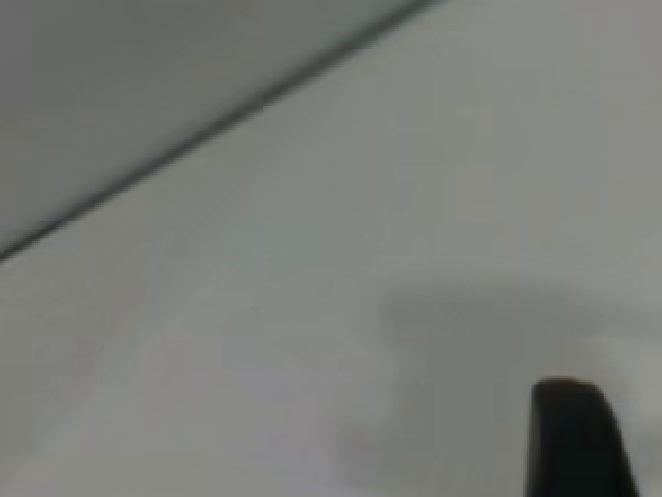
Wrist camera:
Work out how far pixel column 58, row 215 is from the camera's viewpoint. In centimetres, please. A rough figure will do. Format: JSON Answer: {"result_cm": 60}
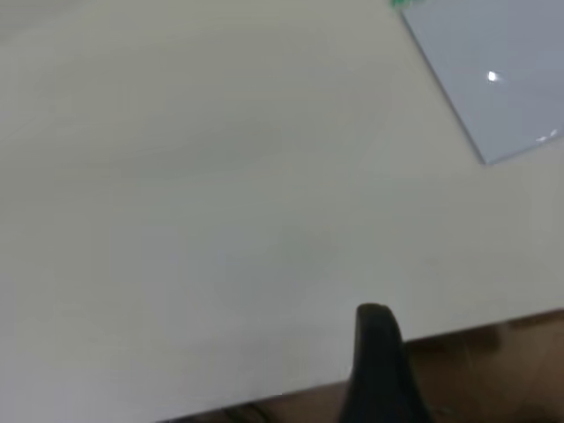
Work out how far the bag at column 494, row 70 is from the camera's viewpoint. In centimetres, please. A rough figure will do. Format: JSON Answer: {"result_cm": 61}
